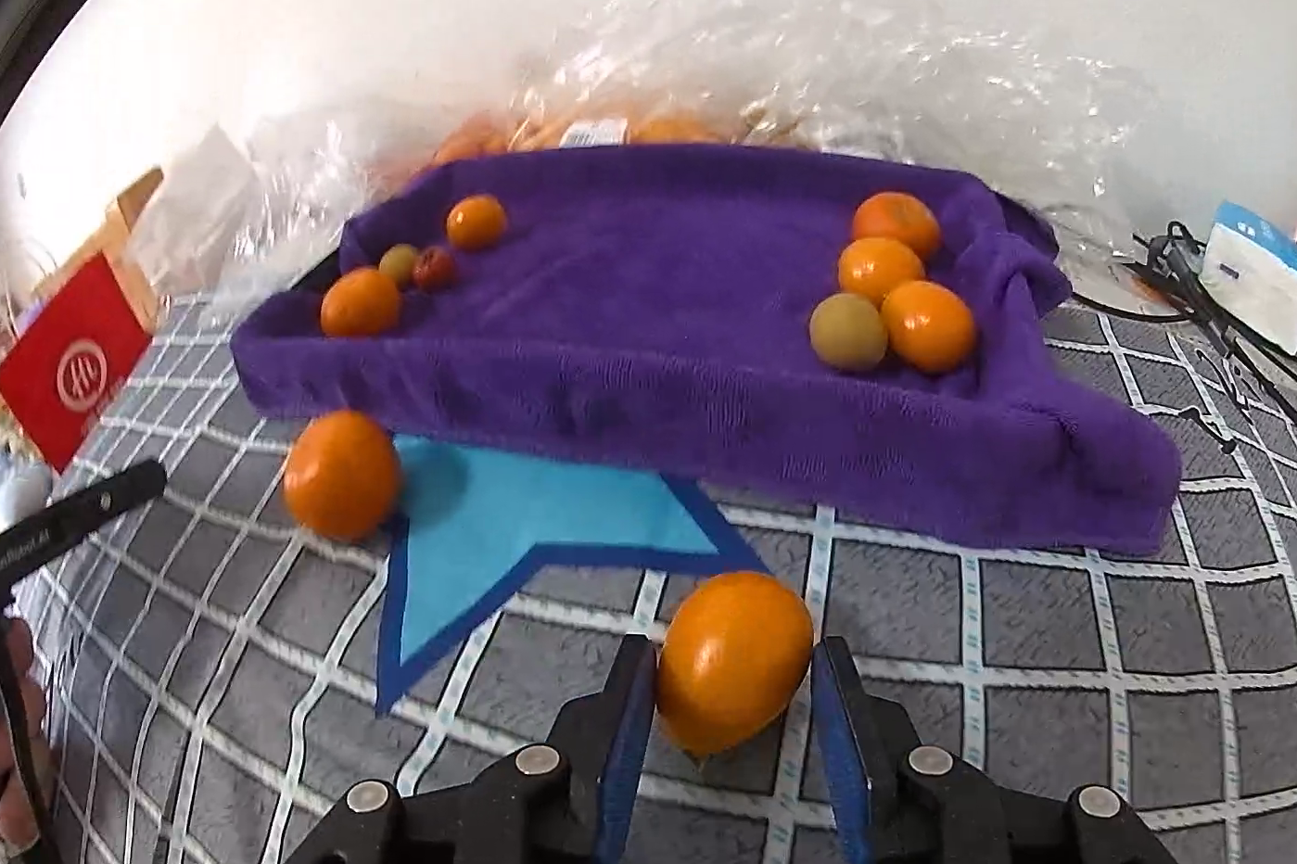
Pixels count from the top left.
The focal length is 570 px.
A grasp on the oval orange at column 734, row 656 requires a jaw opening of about 2.8 cm.
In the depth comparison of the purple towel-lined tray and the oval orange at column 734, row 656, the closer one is the oval orange.
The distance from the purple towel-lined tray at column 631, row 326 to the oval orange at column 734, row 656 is 15.1 cm.
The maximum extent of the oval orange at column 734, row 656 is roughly 3.9 cm.
